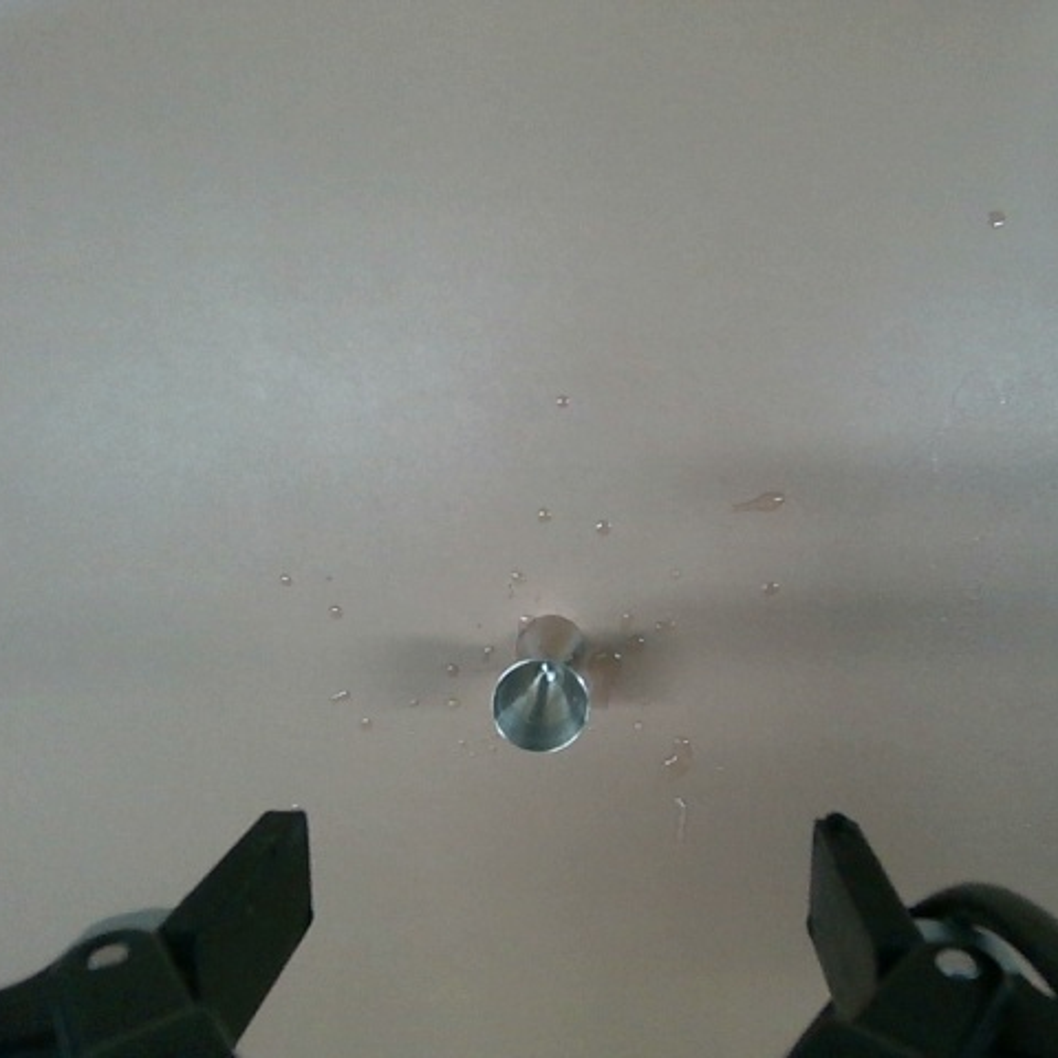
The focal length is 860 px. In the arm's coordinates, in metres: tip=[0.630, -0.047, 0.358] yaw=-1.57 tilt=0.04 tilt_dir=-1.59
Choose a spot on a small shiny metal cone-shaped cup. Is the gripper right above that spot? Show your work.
Small shiny metal cone-shaped cup: at (543, 699)
Where the gripper would land: (577, 586)
Gap right in the image ≈ -0.018 m
Gap up in the image ≈ -0.043 m
Image right, in the arm's axes = (cos(yaw), sin(yaw)) = (cos(-1.57), sin(-1.57)) = (0.001, -1.000)
Image up, in the arm's axes = (-sin(yaw), cos(yaw)) = (1.000, 0.001)
Move = gap right × image right + gap up × image up = -0.018 × (0.001, -1.000) + (-0.043) × (1.000, 0.001) = (-0.043, 0.018) m
Goal = tip + move = (0.630, -0.047) + (-0.043, 0.018) = (0.587, -0.029) m
Length of the move = √((-0.043)² + 0.018²) = 0.047 m
Lined up (within 0.02 m)? 0.047 ≥ 0.02, so no
